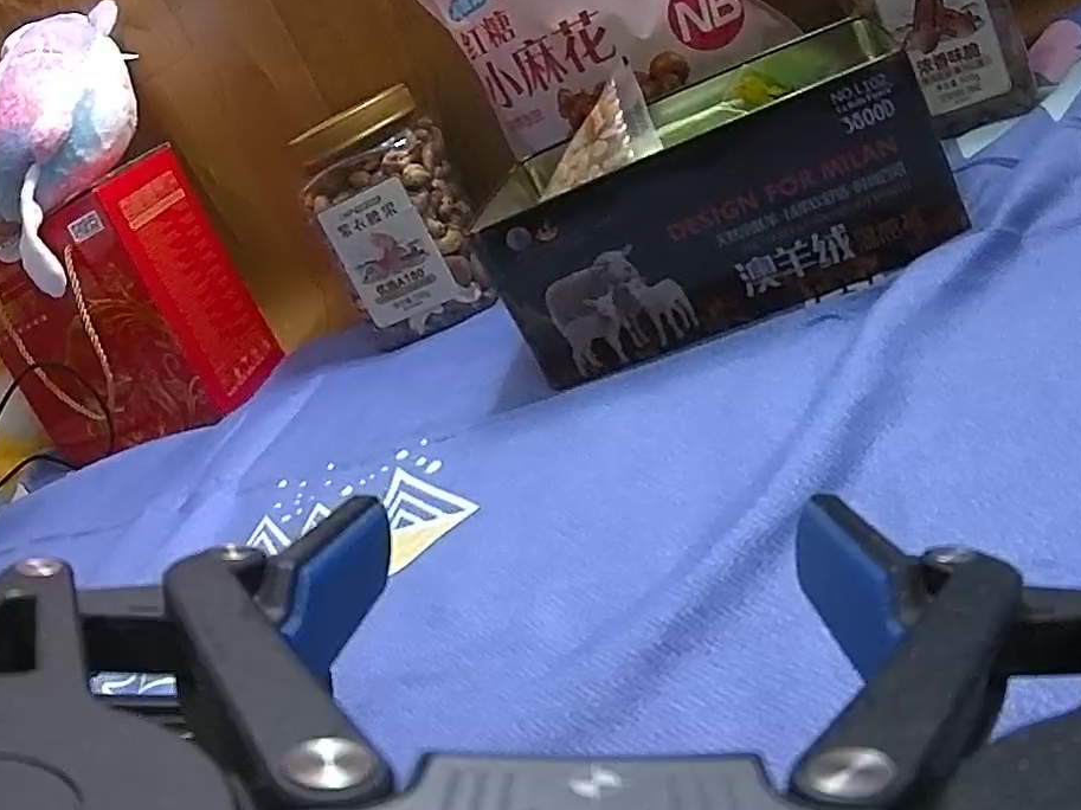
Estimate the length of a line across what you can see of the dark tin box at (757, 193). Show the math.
True span: about 19.7 cm
Edges: (507, 310), (930, 114)
Apparent span = sqrt((930 - 507)^2 + (310 - 114)^2) = 466 px
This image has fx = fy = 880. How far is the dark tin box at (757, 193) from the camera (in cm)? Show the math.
Depth = focal length * true span / apparent span = 880 * 19.7 / 466 = 37.2 cm
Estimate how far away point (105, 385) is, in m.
0.593
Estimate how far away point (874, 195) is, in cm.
33.9
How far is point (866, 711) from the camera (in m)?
0.062
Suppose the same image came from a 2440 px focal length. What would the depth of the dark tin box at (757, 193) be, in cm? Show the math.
Depth = focal length * true span / apparent span = 2440 * 19.7 / 466 = 103.2 cm
